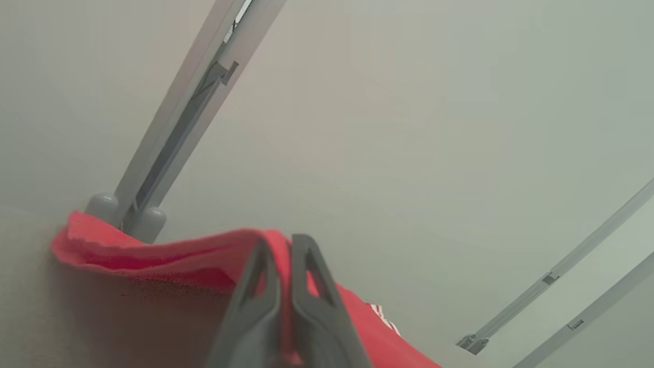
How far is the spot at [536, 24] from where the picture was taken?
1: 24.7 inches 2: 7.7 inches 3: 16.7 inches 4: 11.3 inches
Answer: 1
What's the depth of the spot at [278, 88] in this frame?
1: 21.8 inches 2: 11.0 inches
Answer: 1
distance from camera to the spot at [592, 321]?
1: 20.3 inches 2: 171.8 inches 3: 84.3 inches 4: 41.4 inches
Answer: 4
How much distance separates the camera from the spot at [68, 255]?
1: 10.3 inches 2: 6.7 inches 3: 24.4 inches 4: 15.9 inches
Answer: 1
